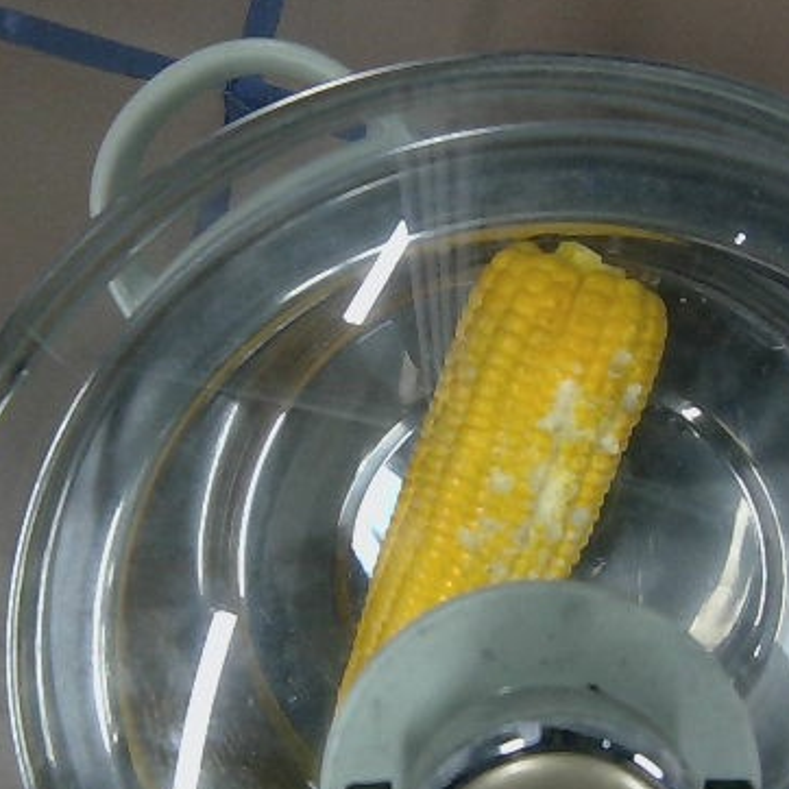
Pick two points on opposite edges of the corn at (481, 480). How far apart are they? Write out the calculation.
Physical size ~ 4.9 cm
Endpoints: (412, 456), (597, 522)
Size in the image = sqrt((597 - 412)**2 + (522 - 456)**2) = 196 px
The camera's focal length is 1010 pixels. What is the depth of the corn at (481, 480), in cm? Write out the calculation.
Distance from the camera = focal length * physical size / size in the image = 1010 * 4.9 / 196 = 25.2 cm
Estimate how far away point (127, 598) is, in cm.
22.0
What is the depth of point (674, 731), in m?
0.16
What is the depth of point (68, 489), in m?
0.20
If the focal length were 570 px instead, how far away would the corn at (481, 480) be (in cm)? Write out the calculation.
Distance from the camera = focal length * physical size / size in the image = 570 * 4.9 / 196 = 14.2 cm
